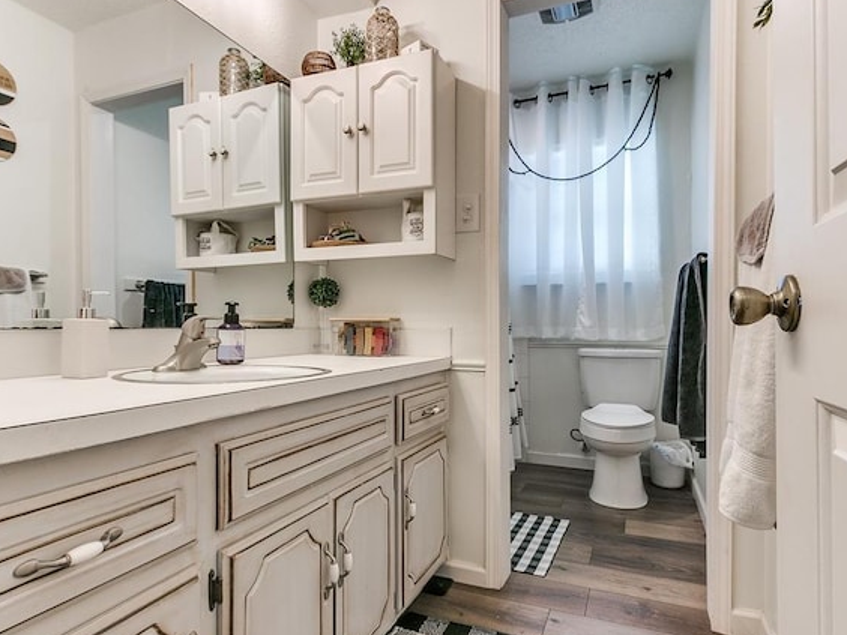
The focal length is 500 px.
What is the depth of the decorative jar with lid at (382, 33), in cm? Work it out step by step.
Endpoints: (381, 5), (381, 60)
Physical size ≈ 19.2 cm
Size in pixels = 60 − 5 = 55 px
Depth = focal length × physical size / size in pixels = 500 × 19.2 / 55 = 174.5 cm
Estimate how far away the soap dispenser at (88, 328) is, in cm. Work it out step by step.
Endpoints: (87, 289), (83, 378)
Physical size ≈ 19.0 cm
Size in pixels = √((87 − 83)² + (378 − 289)²) = 89 px
Depth = focal length × physical size / size in pixels = 500 × 19.0 / 89 = 106.7 cm
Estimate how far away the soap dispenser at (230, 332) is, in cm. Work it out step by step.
Endpoints: (230, 301), (230, 365)
Physical size ≈ 18.4 cm
Size in pixels = 365 − 301 = 64 px
Depth = focal length × physical size / size in pixels = 500 × 18.4 / 64 = 143.8 cm
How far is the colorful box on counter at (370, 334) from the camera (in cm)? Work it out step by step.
Endpoints: (331, 328), (401, 328)
Physical size ≈ 26.3 cm
Size in pixels = 401 − 331 = 70 px
Depth = focal length × physical size / size in pixels = 500 × 26.3 / 70 = 187.9 cm
